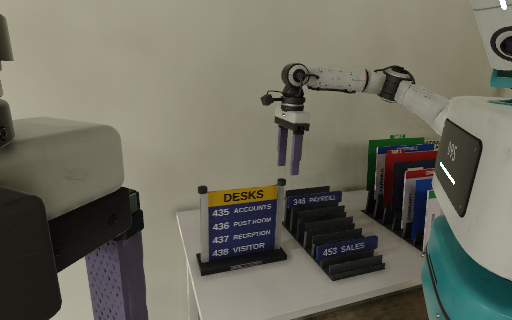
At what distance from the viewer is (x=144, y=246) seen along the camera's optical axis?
124.0 cm

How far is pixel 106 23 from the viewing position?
97.6 centimetres

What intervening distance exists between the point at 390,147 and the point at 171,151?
85.7 centimetres

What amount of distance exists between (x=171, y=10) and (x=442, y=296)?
1079 millimetres

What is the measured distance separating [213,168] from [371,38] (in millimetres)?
895

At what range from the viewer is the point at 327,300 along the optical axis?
0.787m

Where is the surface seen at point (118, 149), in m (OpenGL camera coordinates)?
(-0.055, 0.004, -0.122)

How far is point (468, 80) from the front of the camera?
5.248 ft

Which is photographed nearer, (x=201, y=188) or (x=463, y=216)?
(x=463, y=216)

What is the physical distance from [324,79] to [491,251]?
0.592 metres

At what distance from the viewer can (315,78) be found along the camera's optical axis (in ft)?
2.635

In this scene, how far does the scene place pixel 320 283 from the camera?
84.9 centimetres

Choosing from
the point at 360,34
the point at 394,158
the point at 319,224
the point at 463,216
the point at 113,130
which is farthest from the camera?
the point at 360,34

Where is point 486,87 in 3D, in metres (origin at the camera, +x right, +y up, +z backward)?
(1.271, 0.400, -1.661)

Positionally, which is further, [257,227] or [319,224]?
[319,224]

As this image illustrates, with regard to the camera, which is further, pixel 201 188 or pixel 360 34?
pixel 360 34

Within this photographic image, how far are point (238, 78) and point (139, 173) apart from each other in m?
0.528

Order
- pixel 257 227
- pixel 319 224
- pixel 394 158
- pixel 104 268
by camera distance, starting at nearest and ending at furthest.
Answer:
pixel 104 268, pixel 257 227, pixel 319 224, pixel 394 158

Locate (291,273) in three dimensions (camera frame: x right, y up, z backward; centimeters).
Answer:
(10.4, -33.4, -88.6)

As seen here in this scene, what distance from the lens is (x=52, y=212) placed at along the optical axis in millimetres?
99

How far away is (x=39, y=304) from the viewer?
77 mm

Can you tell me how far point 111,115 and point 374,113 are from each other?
114.8 centimetres

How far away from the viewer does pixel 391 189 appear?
3.811 feet
